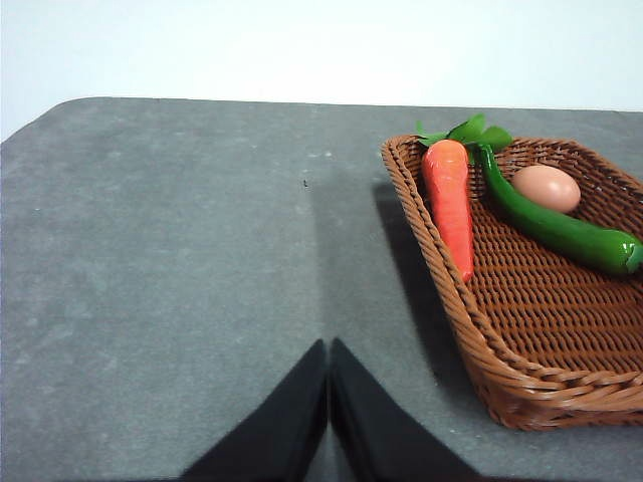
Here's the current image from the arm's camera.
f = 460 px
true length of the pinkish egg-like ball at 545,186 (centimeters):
5.8
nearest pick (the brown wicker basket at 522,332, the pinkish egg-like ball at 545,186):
brown wicker basket
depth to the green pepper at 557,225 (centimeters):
35.6
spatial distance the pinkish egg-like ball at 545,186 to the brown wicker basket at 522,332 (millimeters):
161
